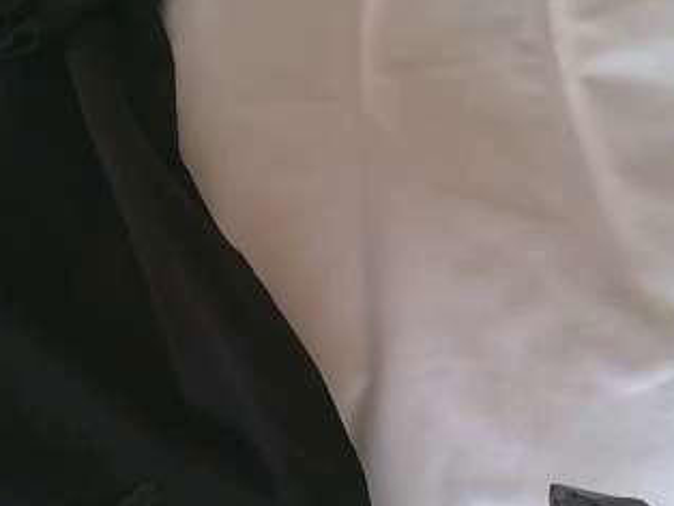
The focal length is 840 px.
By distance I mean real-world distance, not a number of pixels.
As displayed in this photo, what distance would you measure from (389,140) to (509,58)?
57 millimetres

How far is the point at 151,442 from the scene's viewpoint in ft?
0.813

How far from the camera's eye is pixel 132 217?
291 millimetres

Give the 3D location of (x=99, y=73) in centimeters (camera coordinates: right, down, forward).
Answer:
(-9.3, -7.0, 33.1)

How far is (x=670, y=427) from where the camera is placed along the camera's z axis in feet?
0.796

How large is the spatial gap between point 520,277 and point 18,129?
201mm

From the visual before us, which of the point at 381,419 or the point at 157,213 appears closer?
the point at 381,419

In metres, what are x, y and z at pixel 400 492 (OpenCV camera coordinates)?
(0.018, 0.071, 0.245)

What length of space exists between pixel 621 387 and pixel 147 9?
237 millimetres

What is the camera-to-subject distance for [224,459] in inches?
9.56

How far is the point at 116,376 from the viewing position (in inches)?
10.34

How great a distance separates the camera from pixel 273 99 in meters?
0.321

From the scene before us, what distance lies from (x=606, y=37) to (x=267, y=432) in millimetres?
191

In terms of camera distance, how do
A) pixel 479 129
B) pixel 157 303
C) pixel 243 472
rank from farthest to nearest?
pixel 479 129 → pixel 157 303 → pixel 243 472

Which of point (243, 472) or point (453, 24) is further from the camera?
point (453, 24)

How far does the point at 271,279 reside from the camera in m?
0.281

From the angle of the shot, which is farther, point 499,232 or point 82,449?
point 499,232

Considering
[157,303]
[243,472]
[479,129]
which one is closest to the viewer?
[243,472]

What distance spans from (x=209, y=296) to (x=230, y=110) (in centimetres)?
8.7

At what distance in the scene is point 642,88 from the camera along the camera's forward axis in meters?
0.301

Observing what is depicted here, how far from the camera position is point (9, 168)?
320 mm

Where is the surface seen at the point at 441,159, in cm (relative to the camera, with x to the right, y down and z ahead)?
(3.6, -3.2, 29.9)

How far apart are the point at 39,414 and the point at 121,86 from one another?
0.134 metres
